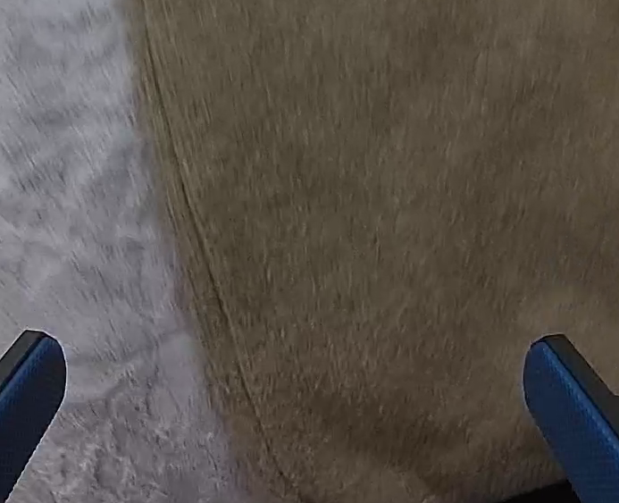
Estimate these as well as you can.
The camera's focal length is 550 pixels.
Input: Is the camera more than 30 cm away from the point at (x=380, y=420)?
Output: no
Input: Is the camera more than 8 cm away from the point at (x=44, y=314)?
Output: yes
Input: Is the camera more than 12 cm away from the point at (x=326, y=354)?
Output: yes
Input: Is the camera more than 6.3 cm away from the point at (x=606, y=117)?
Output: yes
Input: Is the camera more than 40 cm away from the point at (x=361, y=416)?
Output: no
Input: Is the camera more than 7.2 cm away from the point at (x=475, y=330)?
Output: yes
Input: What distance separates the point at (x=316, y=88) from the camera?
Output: 14.5 cm
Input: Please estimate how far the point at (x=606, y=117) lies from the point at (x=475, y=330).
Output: 7.6 cm
